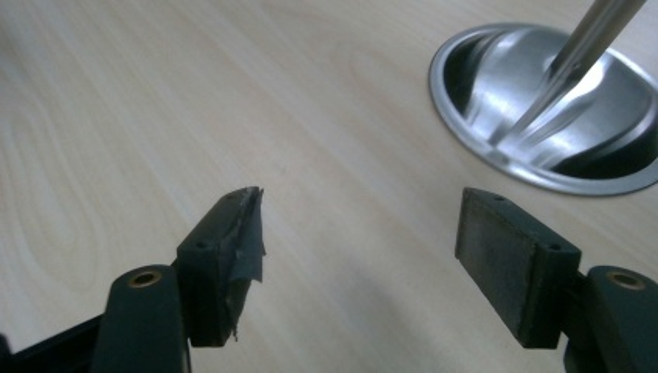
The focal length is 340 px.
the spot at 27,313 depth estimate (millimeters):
140
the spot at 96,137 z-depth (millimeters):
187
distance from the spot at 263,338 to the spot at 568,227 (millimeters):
152
